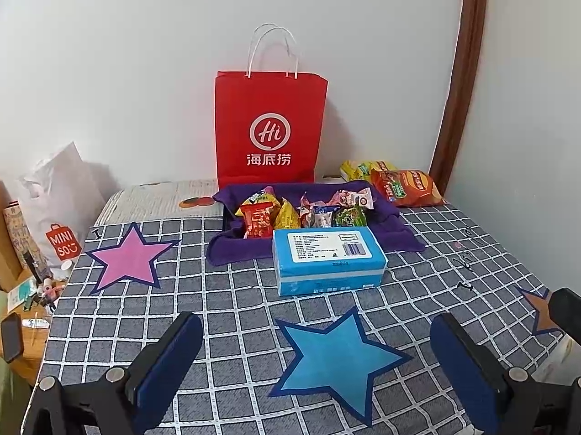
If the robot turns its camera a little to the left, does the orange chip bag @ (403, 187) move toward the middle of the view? no
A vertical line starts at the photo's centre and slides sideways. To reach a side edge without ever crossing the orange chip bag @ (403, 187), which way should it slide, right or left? left
